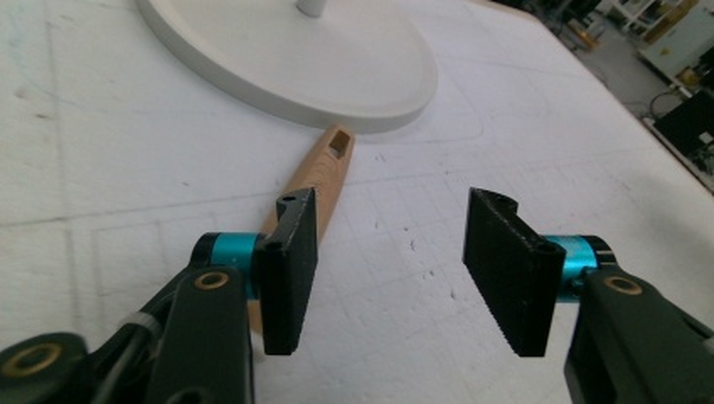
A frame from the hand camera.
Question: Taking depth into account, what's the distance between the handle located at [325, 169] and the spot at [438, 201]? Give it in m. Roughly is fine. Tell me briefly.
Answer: Roughly 0.08 m.

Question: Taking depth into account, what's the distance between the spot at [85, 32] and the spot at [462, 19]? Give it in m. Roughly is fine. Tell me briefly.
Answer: Roughly 0.40 m.

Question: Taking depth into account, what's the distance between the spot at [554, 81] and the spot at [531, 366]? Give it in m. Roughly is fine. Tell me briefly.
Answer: Roughly 0.39 m.

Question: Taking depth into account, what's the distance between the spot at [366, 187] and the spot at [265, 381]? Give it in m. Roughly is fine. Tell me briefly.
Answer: Roughly 0.10 m.

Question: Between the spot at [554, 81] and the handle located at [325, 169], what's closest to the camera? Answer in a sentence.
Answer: The handle located at [325, 169] is nearer the lens.

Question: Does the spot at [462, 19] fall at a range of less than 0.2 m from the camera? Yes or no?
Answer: No.

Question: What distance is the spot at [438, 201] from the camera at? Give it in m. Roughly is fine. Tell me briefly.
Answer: 0.21 m.

